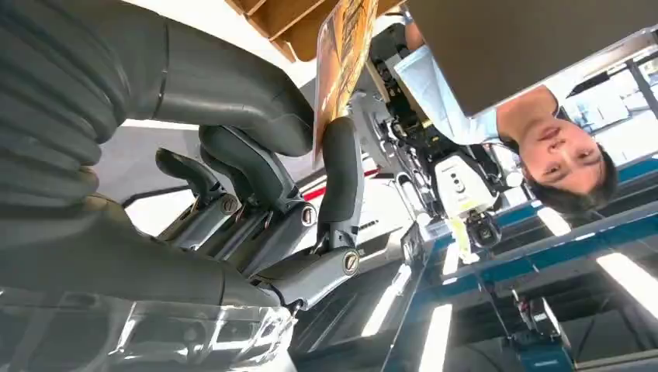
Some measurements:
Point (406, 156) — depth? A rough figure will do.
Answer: ~2.23 meters
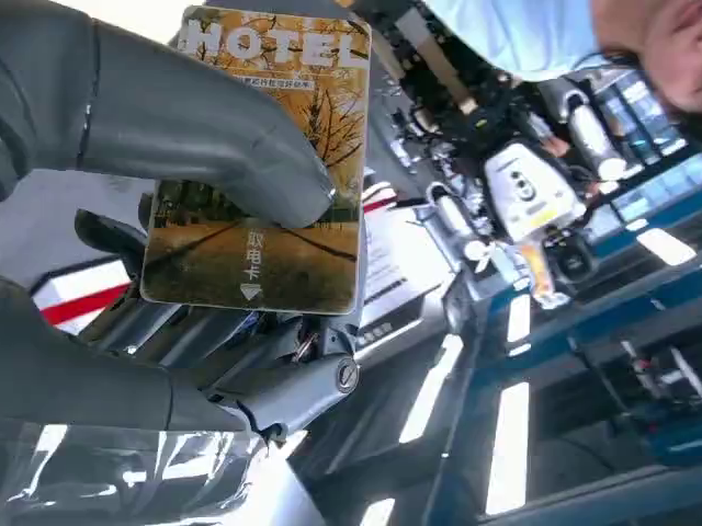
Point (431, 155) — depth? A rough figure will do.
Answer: ~2.08 meters
